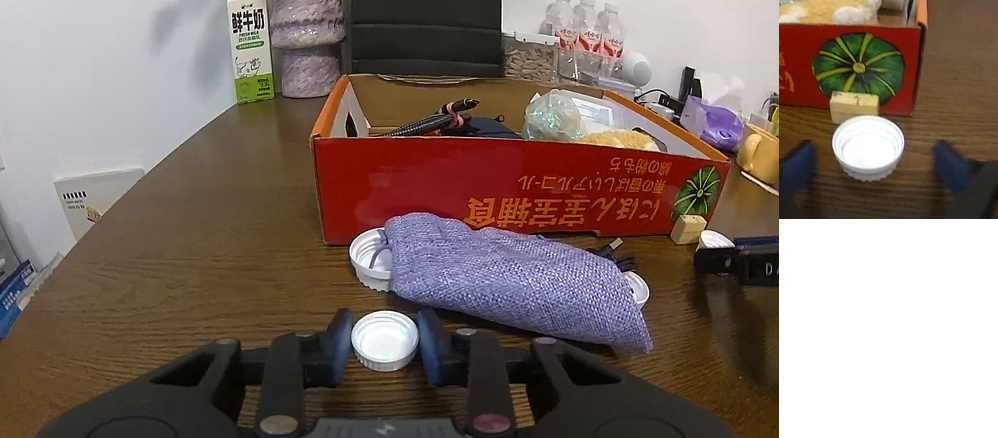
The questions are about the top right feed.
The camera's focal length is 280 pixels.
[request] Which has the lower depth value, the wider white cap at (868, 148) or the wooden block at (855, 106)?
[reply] The wider white cap.
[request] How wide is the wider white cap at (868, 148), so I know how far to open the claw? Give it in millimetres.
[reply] 41 mm.
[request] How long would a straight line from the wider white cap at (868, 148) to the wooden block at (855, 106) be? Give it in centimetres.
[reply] 3.4 cm.
